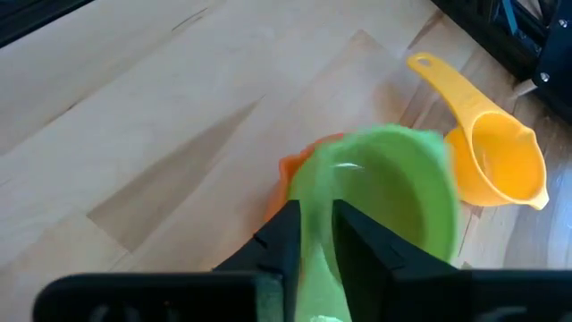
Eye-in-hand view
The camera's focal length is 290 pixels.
would the smooth round green cup at (380, 169) travel farther from the camera or closer to it on its way to the yellow cup at (499, 168)?
Answer: farther
Compared with the yellow cup at (499, 168), is the smooth round green cup at (380, 169) further right or left in the photo?
Answer: left
